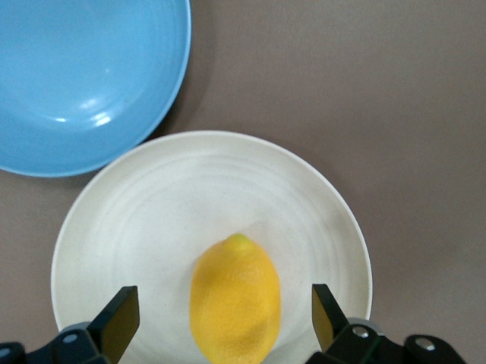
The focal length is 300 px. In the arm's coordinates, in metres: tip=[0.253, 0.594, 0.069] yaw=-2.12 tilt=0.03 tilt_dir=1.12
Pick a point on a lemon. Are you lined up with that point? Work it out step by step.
Lemon: at (235, 299)
Spot straight below the gripper: (229, 269)
Offset right in the image ≈ 0.004 m
Offset up in the image ≈ -0.018 m
Image right, in the arm's axes = (cos(yaw), sin(yaw)) = (cos(-2.12), sin(-2.12)) = (-0.522, -0.853)
Image up, in the arm's axes = (-sin(yaw), cos(yaw)) = (0.853, -0.522)
Move = offset right * image right + offset up * image up = 0.004 * (-0.522, -0.853) + (-0.018) * (0.853, -0.522) = (-0.017, 0.006) m
Goal = tip + move = (0.253, 0.594) + (-0.017, 0.006) = (0.236, 0.600) m
Distance to move = sqrt((-0.017)^2 + 0.006^2) = 0.018 m
Lined up (within 0.02 m)? 0.018 < 0.02, so yes
